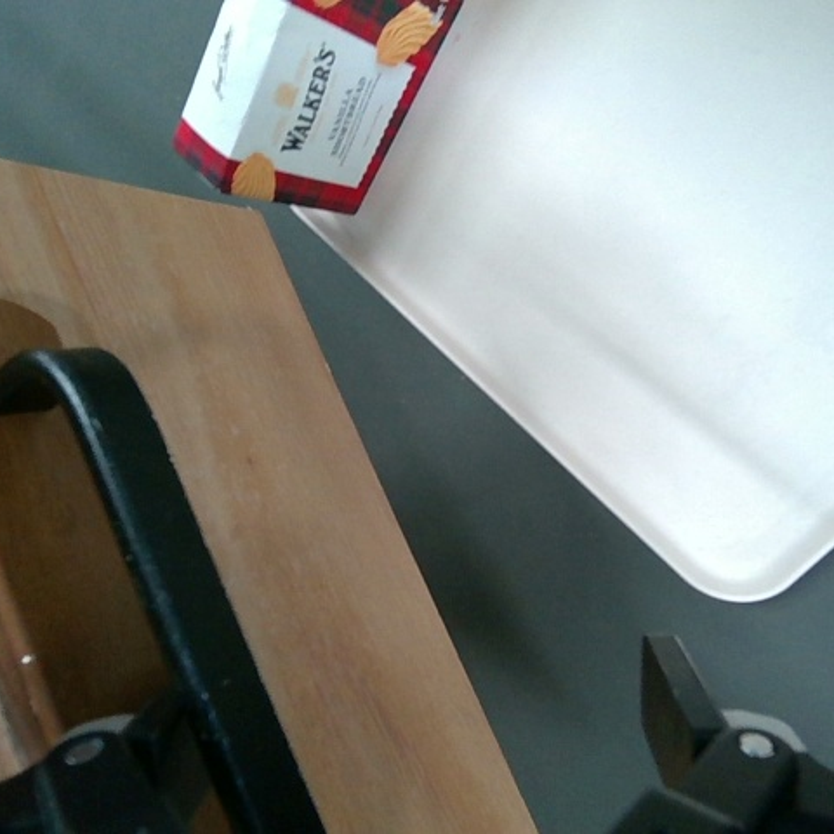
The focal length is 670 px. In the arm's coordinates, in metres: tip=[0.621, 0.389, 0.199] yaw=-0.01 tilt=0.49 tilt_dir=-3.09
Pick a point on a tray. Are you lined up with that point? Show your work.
Tray: pixel (699, 261)
Going straight down, the gripper lands at: (438, 647)
Error right in the picture ≈ 0.015 m
Error up in the picture ≈ 0.098 m
Picture right, in the arm's axes = (cos(yaw), sin(yaw)) = (cos(-0.01), sin(-0.01)) = (1.000, -0.010)
Picture up, in the arm's axes = (-sin(yaw), cos(yaw)) = (0.010, 1.000)
Move = error right * picture right + error up * picture up = 0.015 * (1.000, -0.010) + 0.098 * (0.010, 1.000) = (0.016, 0.098) m
Target = tip + move = (0.621, 0.389) + (0.016, 0.098) = (0.637, 0.487) m
Distance to move = sqrt(0.016^2 + 0.098^2) = 0.099 m
Lined up (within 0.02 m)? 0.099 >= 0.02, so no
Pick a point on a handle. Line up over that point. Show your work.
Handle: pixel (143, 522)
Going straight down, the gripper lands at: (438, 647)
Error right in the picture ≈ -0.024 m
Error up in the picture ≈ 0.043 m
Picture right, in the arm's axes = (cos(yaw), sin(yaw)) = (cos(-0.01), sin(-0.01)) = (1.000, -0.010)
Picture up, in the arm's axes = (-sin(yaw), cos(yaw)) = (0.010, 1.000)
Move = error right * picture right + error up * picture up = -0.024 * (1.000, -0.010) + 0.043 * (0.010, 1.000) = (-0.024, 0.043) m
Target = tip + move = (0.621, 0.389) + (-0.024, 0.043) = (0.597, 0.432) m
Distance to move = sqrt((-0.024)^2 + 0.043^2) = 0.049 m
Lined up to begin with (within 0.02 m)? 0.049 >= 0.02, so no
